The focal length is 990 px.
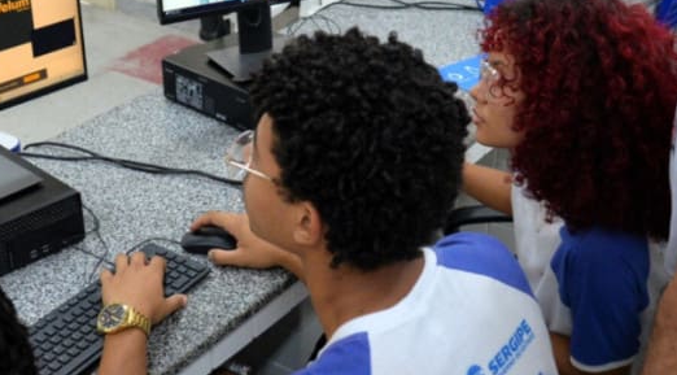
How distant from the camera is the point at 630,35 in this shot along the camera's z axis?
4.67ft

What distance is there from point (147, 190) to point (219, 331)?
45 centimetres

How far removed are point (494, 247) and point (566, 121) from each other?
0.81 ft

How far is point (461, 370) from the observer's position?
1.07 meters

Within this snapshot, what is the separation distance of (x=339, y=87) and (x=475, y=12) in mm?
1619

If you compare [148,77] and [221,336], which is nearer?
[221,336]

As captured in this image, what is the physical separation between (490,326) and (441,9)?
1658 mm

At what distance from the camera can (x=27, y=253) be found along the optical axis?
1580 millimetres

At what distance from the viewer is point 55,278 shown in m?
1.56

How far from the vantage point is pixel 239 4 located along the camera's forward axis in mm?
2057

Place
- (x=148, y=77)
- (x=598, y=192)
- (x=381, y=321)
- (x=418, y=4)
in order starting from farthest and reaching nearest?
1. (x=148, y=77)
2. (x=418, y=4)
3. (x=598, y=192)
4. (x=381, y=321)

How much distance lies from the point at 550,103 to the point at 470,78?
0.79 m

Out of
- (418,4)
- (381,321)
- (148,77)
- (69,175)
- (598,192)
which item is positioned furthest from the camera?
(148,77)

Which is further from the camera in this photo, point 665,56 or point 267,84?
point 665,56

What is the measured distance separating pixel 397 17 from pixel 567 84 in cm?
123

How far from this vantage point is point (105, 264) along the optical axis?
5.23 feet

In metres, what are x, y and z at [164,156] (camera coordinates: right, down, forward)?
(-0.34, -0.06, 1.93)

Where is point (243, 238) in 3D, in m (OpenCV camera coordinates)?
(-0.16, 0.08, 1.61)

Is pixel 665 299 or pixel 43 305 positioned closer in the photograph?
pixel 665 299

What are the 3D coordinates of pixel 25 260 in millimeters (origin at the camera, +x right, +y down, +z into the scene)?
(-512, 119, 1583)

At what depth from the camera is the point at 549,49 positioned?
4.72 feet

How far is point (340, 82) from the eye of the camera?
3.63ft

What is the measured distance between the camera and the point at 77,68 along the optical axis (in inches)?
68.0
